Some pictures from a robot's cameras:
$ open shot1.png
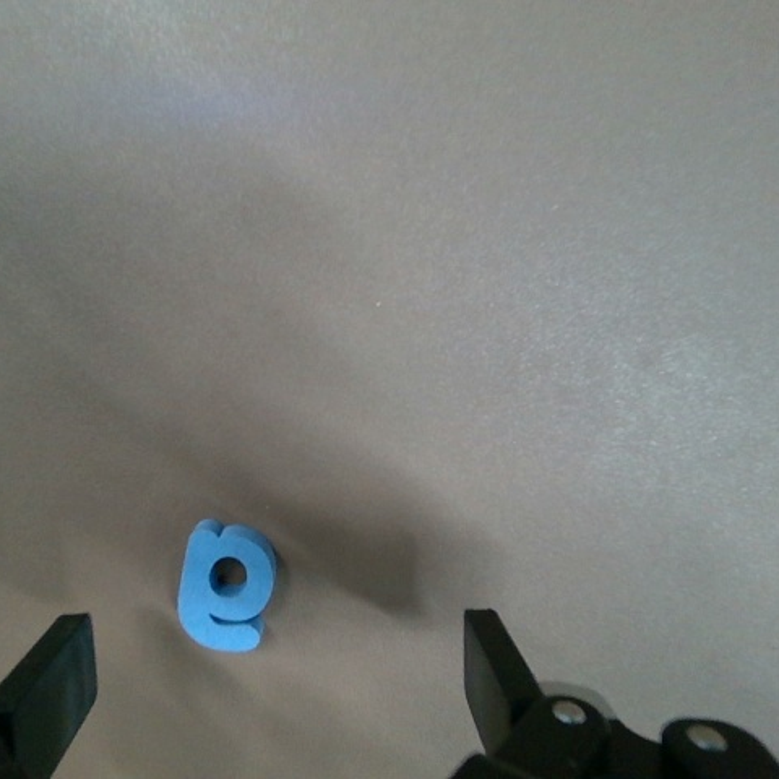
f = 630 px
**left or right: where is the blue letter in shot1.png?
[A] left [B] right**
A

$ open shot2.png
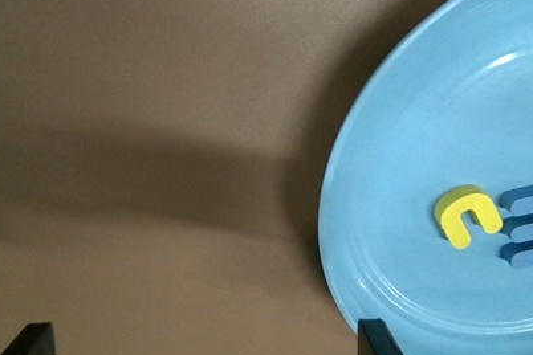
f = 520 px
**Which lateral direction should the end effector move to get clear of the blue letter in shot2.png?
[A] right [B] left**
B

